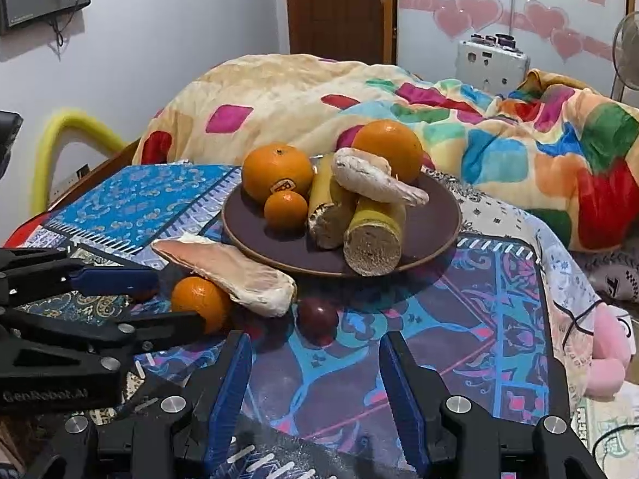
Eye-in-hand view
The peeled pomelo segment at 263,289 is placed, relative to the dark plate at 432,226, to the left in this shot.
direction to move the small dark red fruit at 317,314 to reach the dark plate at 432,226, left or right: right
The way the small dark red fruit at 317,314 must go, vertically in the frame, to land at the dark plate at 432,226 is up.
